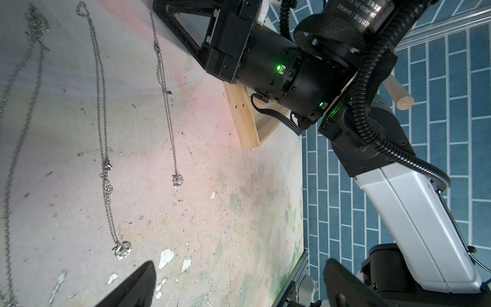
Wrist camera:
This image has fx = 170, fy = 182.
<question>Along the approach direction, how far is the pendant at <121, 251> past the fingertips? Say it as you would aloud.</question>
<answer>five centimetres</answer>
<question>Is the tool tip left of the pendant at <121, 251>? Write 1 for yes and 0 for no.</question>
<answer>0</answer>
